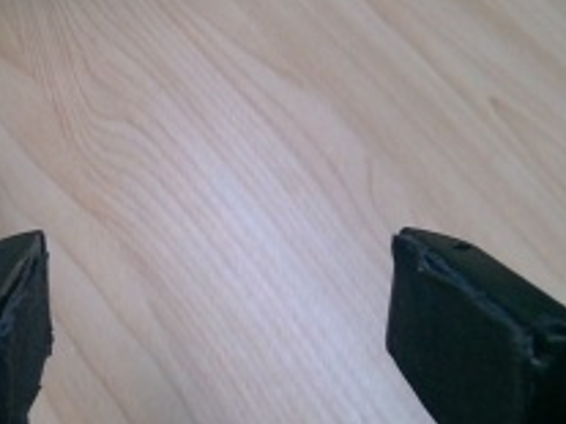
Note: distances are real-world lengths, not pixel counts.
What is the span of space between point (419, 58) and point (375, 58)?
1.8cm

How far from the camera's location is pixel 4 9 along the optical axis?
0.255m

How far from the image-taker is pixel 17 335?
7.3 cm

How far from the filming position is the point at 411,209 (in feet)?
0.710

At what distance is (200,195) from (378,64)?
3.98 inches

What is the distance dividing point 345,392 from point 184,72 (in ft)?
0.466

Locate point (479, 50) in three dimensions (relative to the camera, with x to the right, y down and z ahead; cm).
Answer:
(8.1, -6.8, 27.2)

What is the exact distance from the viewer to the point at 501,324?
0.252 feet

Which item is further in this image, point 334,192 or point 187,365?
point 334,192

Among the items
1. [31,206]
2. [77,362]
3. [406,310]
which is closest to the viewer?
[406,310]

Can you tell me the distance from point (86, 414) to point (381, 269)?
0.102 metres

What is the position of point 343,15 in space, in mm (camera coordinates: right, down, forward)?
(25, -88, 277)

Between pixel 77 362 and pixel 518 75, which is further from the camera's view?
pixel 518 75

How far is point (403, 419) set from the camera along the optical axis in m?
0.172

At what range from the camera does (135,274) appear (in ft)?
0.610

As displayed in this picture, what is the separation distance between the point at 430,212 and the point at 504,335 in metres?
0.143

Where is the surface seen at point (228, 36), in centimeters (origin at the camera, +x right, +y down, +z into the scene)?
(-2.4, -7.6, 26.0)

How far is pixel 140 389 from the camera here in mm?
164

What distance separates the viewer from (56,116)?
22.2 cm

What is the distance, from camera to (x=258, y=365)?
0.572ft

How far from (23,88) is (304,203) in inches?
4.82

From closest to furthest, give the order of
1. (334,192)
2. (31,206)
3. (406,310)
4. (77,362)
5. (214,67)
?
(406,310) < (77,362) < (31,206) < (334,192) < (214,67)

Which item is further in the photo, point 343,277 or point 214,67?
point 214,67
